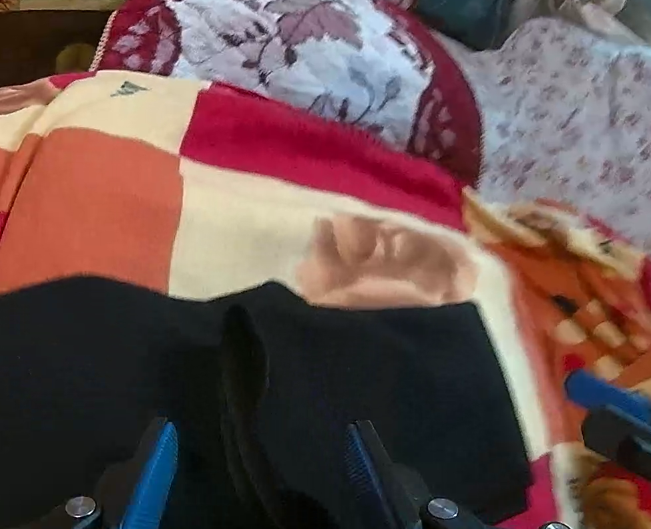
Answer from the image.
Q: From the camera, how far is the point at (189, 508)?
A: 12.0 centimeters
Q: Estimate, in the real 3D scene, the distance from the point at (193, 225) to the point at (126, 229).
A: 3.9 centimeters
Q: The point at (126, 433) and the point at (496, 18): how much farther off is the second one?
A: 74.3 centimeters
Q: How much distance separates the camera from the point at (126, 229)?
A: 19.6 centimeters
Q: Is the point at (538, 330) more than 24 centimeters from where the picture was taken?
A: Yep
